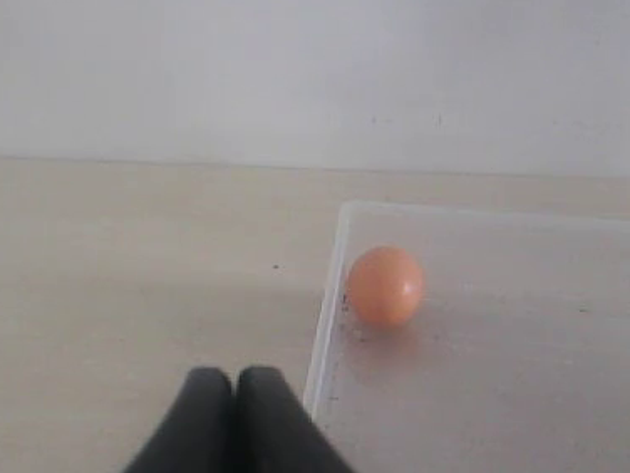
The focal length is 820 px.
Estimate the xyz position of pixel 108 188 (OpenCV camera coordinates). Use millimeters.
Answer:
(-165, -38, 646)

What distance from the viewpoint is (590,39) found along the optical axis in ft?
2.09

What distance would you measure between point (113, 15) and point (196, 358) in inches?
13.42

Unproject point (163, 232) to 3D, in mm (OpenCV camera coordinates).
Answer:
(-109, -3, 585)

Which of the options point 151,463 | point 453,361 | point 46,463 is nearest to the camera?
point 151,463

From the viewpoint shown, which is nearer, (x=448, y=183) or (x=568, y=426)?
(x=568, y=426)

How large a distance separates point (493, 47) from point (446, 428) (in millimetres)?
334

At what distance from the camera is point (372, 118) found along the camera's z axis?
670 mm

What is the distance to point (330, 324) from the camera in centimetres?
48.4

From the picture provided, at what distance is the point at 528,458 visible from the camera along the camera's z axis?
402 millimetres

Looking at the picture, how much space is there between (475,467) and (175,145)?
0.40m

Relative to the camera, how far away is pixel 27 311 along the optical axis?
19.27 inches

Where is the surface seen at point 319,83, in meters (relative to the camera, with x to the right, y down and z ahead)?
(0.003, -0.122, 0.658)

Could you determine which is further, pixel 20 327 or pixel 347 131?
pixel 347 131

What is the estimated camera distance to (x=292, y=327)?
48.2cm

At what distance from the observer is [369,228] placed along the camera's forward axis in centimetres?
50.8

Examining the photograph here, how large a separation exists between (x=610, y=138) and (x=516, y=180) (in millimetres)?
76

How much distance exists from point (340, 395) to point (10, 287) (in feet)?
0.74

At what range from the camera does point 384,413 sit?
0.42 metres

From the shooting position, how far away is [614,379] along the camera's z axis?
464mm

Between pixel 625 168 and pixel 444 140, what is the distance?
14.4 centimetres

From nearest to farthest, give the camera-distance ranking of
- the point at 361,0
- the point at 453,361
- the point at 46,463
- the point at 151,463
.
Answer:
the point at 151,463, the point at 46,463, the point at 453,361, the point at 361,0

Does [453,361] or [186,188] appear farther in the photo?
[186,188]
